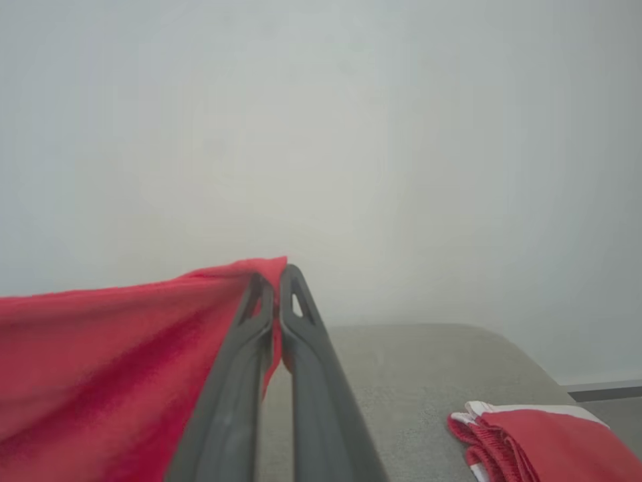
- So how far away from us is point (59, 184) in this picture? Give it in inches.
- 19.3 inches
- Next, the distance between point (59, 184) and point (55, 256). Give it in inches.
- 5.1 inches
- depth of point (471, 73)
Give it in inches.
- 20.0 inches
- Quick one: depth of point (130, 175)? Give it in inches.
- 19.7 inches
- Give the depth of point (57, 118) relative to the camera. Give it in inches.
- 18.2 inches
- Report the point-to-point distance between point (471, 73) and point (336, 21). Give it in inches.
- 8.3 inches
